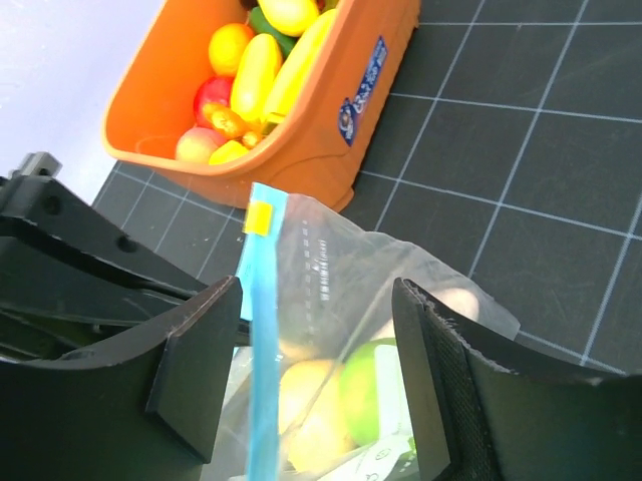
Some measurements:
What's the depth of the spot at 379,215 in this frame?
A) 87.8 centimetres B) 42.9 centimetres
B
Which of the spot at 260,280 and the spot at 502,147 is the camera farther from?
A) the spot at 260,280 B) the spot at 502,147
B
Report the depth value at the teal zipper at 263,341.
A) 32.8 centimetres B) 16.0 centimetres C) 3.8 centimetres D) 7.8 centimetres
B
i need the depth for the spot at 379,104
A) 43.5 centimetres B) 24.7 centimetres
A
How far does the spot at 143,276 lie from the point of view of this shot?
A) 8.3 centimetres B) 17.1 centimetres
B
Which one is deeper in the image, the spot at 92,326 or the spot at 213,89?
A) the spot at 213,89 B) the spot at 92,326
A
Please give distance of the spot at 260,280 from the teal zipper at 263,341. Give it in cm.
2.5 centimetres.
